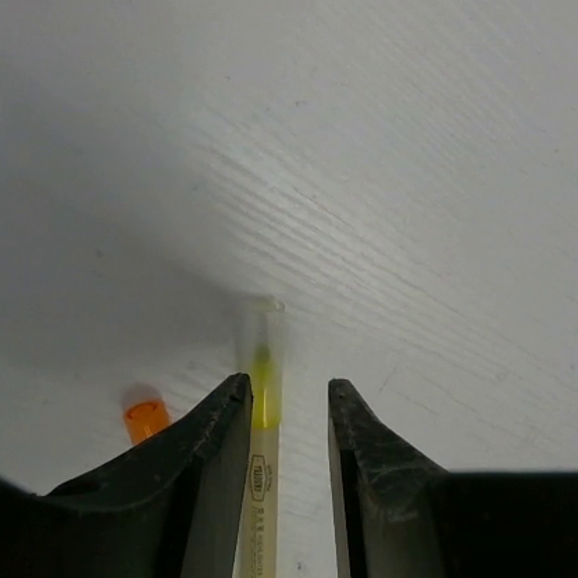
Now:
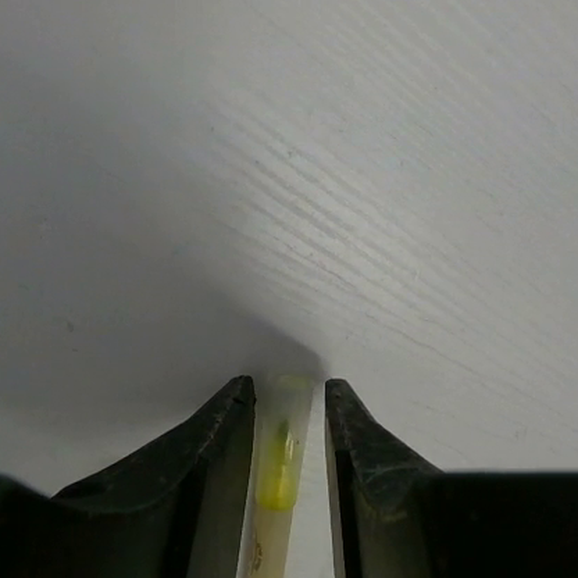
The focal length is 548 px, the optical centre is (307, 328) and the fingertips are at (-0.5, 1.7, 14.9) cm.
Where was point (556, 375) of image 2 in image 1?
[533, 321]
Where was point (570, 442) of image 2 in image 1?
[546, 387]
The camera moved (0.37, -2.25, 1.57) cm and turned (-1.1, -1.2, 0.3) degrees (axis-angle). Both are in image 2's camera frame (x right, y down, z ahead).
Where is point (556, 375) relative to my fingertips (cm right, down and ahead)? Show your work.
In image 1: (533, 321)
Lens distortion: small
With the camera's turn undone = (533, 321) rotated by (1.1, 1.2, -0.3) degrees = (547, 309)
Shift in y = 309 - 375 = -66 px
Pixels from centre = 309 - 328 = -19 px
Depth = (focal length × move down - pixels from centre × move ahead) / shift = (548 × (-2.25) - (-19) × 1.57) / (-66) = (-1233 - (-29.83)) / (-66) = -1203.17 / (-66) = 18.2 cm
Right of the camera = (x - centre x) × depth / focal length = (556 - 307) × 18.2 / 548 = 8.3 cm
Down from the camera = (y - centre y) × depth / focal length = (375 - 328) × 18.2 / 548 = 1.6 cm
From the fingertips = (right, down, depth) - fingertips = (8.3, 1.6, 18.2) - (-0.5, 1.7, 14.9) = (8.8, -0.1, 3.3) cm
Would the fingertips close on that exact spot? no
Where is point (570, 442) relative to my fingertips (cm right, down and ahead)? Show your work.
In image 1: (546, 387)
Lens distortion: small
With the camera's turn undone = (546, 387) rotated by (1.1, 1.2, -0.3) degrees = (560, 376)
Shift in y = 376 - 442 = -66 px
Pixels from centre = 376 - 328 = 48 px
Depth = (focal length × move down - pixels from centre × move ahead) / shift = (548 × (-2.25) - 48 × 1.57) / (-66) = (-1233 - 75.36) / (-66) = -1308.36 / (-66) = 19.8 cm
Right of the camera = (x - centre x) × depth / focal length = (570 - 307) × 19.8 / 548 = 9.5 cm
Down from the camera = (y - centre y) × depth / focal length = (442 - 328) × 19.8 / 548 = 4.1 cm
From the fingertips = (right, down, depth) - fingertips = (9.5, 4.1, 19.8) - (-0.5, 1.7, 14.9) = (10.0, 2.4, 4.9) cm
Would the fingertips close on that exact spot? no
